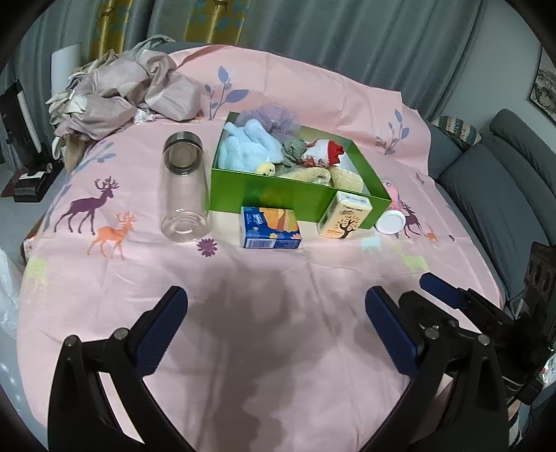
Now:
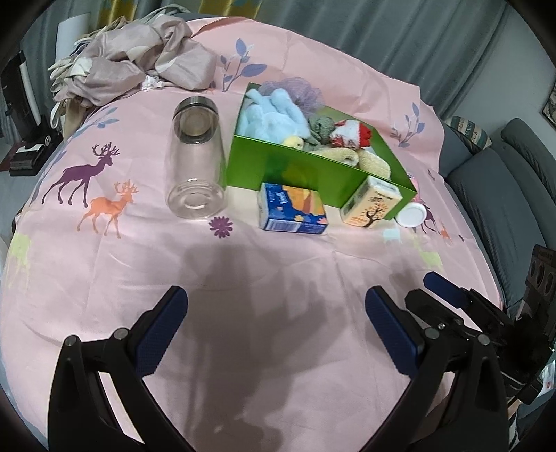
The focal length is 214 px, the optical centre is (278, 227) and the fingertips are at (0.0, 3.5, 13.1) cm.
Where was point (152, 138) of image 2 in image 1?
[146, 171]
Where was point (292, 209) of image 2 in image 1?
[266, 228]
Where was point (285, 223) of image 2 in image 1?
[261, 241]
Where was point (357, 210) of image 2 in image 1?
[331, 223]
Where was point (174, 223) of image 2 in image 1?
[168, 246]
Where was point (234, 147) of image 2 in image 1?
[214, 178]
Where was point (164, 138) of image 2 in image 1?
[156, 171]
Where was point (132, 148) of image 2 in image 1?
[129, 181]
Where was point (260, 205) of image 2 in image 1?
[240, 226]
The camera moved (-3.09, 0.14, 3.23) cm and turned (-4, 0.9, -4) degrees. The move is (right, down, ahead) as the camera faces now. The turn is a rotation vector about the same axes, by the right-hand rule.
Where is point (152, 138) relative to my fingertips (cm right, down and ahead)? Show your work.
In image 1: (146, 171)
Lens distortion: too large to triangulate
Depth by eye ~ 24.3 cm
Right of the camera ~ -17.7 cm
Down from the camera ~ -12.4 cm
Offset = (right, down, depth) - fingertips = (-17.7, -12.4, 24.3) - (0.0, 3.5, 13.1) = (-17.7, -15.9, 11.2) cm
Between the fingers? no
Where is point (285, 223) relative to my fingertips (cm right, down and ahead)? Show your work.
In image 1: (261, 241)
Lens distortion: small
Corrected for the turn = (261, 241) rotated by (4, -0.9, 4) degrees = (257, 225)
Disparity in x = 257 - 285 = -28 px
Pixels from centre = 257 - 278 = -21 px
Depth = (focal length * move right - pixels from centre * move ahead) / disparity = (214 * (-3.09) - (-21) * 3.23) / (-28) = (-661.26 - (-67.83)) / (-28) = -593.43 / (-28) = 21.2 cm
Right of the camera = (x - centre x) * depth / focal length = (285 - 278) * 21.2 / 214 = 0.7 cm
Down from the camera = (y - centre y) * depth / focal length = (223 - 227) * 21.2 / 214 = -0.4 cm
Offset = (right, down, depth) - fingertips = (0.7, -0.4, 21.2) - (0.0, 3.5, 13.1) = (0.7, -3.9, 8.1) cm
Between the fingers? no
